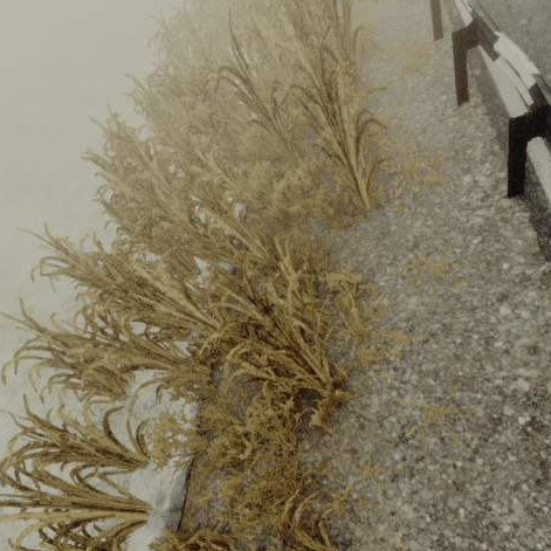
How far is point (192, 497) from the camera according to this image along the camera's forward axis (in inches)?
138

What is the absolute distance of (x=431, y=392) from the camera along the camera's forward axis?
9.88 feet

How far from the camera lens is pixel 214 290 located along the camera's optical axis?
4.68m

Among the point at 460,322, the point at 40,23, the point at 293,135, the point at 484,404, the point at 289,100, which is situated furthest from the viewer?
the point at 40,23

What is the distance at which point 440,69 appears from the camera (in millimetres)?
5721

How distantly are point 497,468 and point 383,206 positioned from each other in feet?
9.79

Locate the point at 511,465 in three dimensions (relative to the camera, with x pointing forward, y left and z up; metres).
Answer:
(2.49, -1.64, -1.32)

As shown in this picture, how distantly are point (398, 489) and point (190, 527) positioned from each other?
1.94m

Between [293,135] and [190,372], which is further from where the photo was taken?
[293,135]

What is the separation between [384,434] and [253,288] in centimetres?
169

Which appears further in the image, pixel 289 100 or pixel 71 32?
pixel 71 32

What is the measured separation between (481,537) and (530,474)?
534 millimetres

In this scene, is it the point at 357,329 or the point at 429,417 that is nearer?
the point at 429,417

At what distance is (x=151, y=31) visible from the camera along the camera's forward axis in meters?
20.3

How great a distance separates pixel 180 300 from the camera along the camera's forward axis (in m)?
3.80

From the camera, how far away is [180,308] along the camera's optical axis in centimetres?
381

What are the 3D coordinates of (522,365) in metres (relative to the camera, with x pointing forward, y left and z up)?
(2.83, -1.92, -0.71)

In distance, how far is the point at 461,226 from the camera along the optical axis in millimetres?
3871

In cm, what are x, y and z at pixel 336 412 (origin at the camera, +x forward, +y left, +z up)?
(325, -55, -122)

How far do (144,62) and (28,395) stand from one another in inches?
612

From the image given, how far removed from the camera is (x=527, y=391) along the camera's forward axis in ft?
8.88

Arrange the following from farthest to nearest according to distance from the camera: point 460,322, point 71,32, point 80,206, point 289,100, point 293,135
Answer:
point 71,32 → point 80,206 → point 289,100 → point 293,135 → point 460,322

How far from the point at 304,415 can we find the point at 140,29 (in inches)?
989
